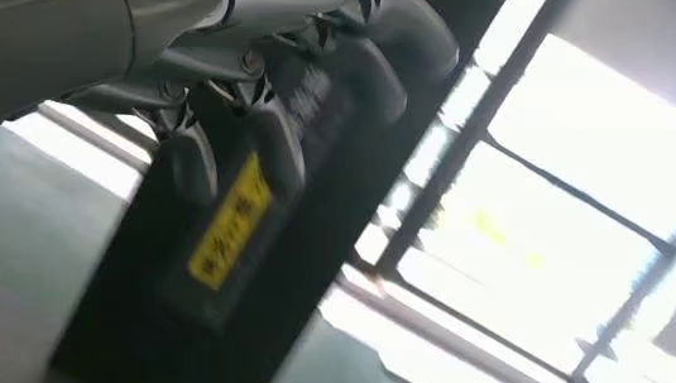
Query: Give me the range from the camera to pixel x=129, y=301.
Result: Pixel x=129, y=301 sits about 0.352 m away.
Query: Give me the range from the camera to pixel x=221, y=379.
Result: Pixel x=221, y=379 sits about 0.362 m away.
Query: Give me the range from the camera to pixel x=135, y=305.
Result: Pixel x=135, y=305 sits about 0.352 m away.
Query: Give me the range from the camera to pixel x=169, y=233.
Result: Pixel x=169, y=233 sits about 0.337 m away.
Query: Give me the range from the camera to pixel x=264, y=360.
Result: Pixel x=264, y=360 sits about 0.359 m away.
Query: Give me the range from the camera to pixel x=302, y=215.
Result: Pixel x=302, y=215 sits about 0.329 m away.
